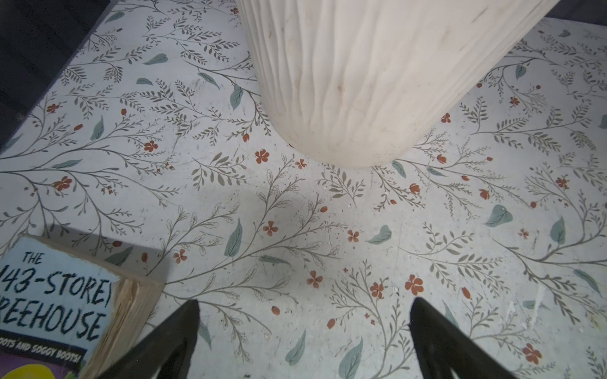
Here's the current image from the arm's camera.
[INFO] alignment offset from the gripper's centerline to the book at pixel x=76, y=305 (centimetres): left 17, then down 6
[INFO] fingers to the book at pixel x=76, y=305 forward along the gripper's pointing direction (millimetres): 43
